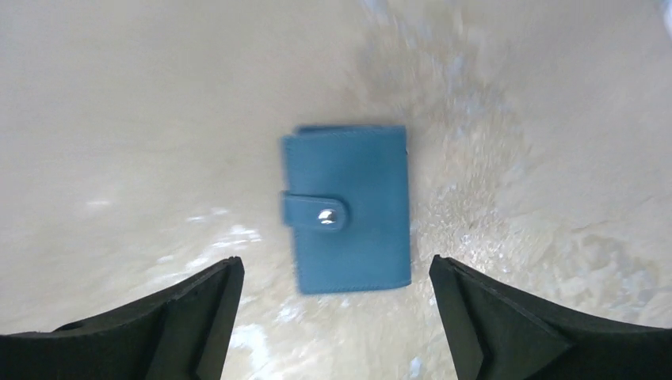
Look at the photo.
<question>What's the minimum gripper opening that fits around the blue wallet near (x=346, y=164)?</question>
<answer>8.1 cm</answer>
